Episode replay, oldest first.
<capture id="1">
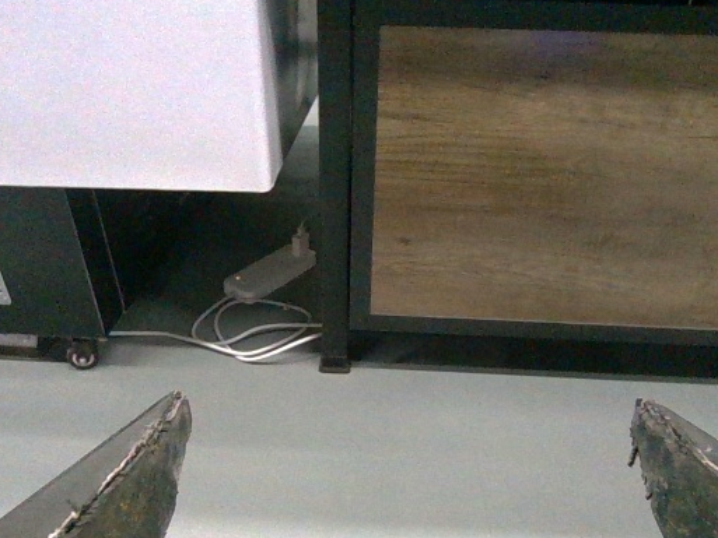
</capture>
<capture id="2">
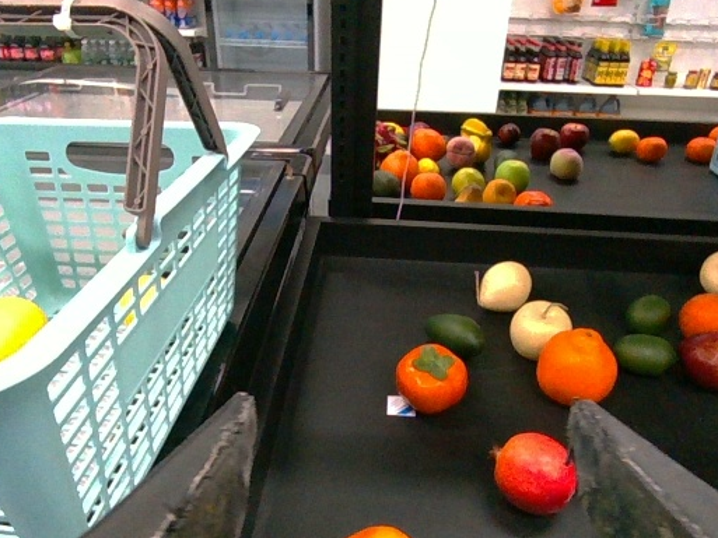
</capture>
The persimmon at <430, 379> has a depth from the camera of 65.3 centimetres.
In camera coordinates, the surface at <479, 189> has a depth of 122.9 centimetres.
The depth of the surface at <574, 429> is 9.9 centimetres.
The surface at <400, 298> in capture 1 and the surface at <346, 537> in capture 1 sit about 33.1 centimetres from each other.
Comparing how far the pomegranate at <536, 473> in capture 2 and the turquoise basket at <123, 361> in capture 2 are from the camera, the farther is the pomegranate.
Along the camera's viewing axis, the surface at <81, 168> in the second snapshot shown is 53.1 centimetres out.
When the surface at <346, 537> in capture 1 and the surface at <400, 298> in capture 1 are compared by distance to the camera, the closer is the surface at <346, 537> in capture 1.
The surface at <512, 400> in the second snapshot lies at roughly 69.8 centimetres from the camera.
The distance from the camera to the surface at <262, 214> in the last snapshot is 82.6 centimetres.
